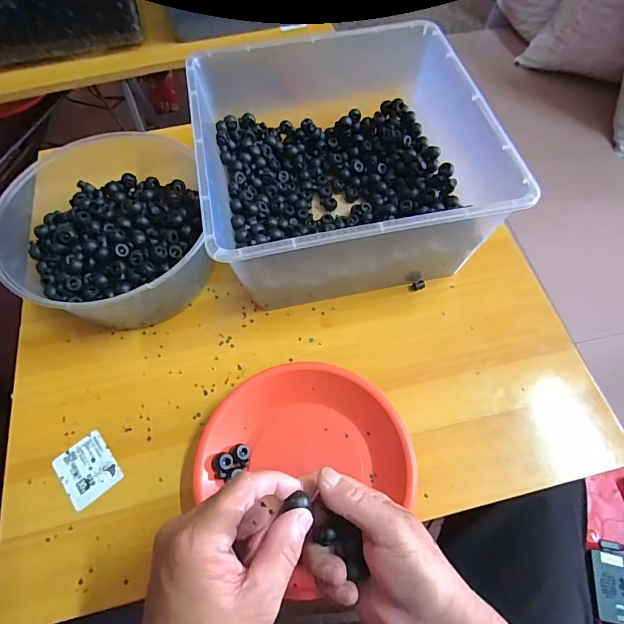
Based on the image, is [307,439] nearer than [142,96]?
Yes

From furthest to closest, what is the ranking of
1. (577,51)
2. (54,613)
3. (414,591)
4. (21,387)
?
(577,51) → (21,387) → (54,613) → (414,591)

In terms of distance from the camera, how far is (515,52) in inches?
53.75

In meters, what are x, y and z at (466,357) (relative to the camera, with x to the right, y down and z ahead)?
(0.168, 0.049, 0.454)

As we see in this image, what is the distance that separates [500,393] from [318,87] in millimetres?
427

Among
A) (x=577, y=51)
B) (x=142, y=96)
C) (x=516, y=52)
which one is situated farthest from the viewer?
(x=516, y=52)

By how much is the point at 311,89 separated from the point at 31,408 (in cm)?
49.1

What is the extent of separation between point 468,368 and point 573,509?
0.162 metres

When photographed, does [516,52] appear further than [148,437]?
Yes

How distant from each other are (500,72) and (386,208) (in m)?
1.210

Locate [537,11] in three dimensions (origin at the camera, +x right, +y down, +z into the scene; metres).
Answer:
(0.685, -0.913, 1.270)

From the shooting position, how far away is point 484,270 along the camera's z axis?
493 mm

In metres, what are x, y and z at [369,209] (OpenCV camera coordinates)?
(0.070, -0.125, 0.511)

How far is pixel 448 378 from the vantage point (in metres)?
0.446

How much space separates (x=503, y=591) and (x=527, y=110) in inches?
55.15

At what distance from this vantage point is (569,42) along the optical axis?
1185 millimetres

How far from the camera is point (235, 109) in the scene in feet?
1.712

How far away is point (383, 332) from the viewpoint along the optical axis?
0.469 metres

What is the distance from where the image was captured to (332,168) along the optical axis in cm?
55.8

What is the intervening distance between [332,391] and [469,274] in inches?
8.63

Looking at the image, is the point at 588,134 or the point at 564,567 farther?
the point at 588,134

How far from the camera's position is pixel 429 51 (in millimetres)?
495

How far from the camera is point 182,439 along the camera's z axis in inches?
16.58
